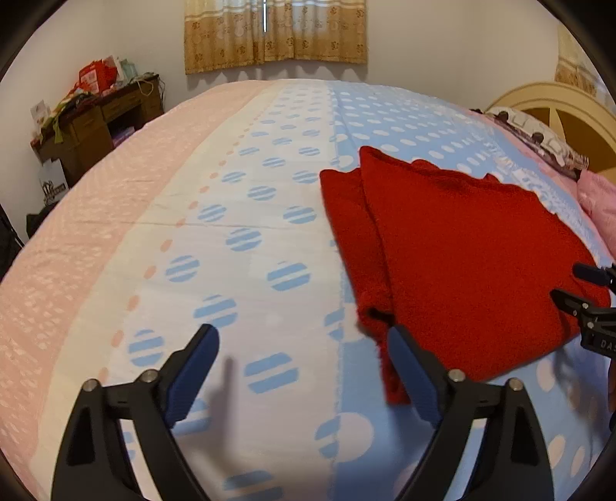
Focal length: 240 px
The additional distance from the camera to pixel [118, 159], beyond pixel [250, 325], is 194 mm.
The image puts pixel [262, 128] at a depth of 377 mm.
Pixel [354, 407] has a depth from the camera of 110 mm.
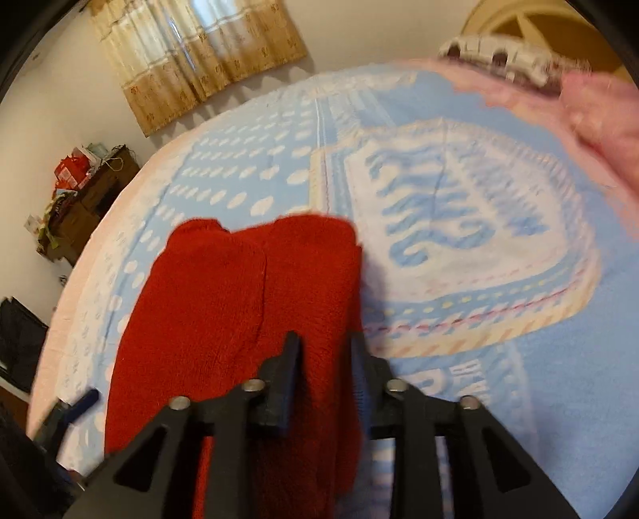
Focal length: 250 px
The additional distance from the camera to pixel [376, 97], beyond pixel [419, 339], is 267 mm.
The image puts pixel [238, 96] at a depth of 1486 mm.
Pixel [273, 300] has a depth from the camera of 142 mm.
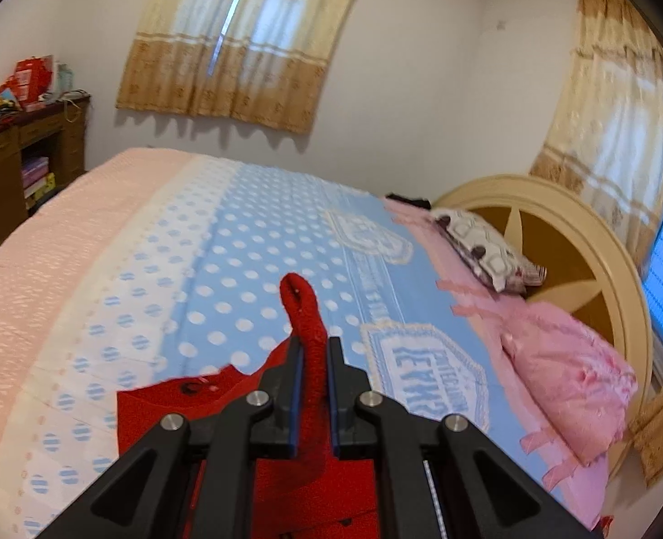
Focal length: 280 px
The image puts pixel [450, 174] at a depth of 1790 mm.
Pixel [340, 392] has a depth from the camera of 80 mm.
